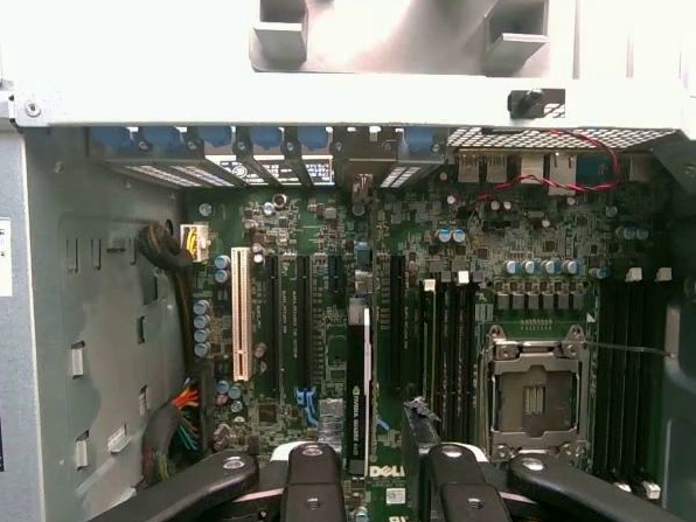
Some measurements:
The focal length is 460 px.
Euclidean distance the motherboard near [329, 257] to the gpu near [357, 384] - 0.10 m
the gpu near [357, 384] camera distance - 0.23 m
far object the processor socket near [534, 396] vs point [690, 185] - the processor socket near [534, 396]
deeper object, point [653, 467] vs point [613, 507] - point [653, 467]
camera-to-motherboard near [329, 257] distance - 0.30 m
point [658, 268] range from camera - 0.31 m
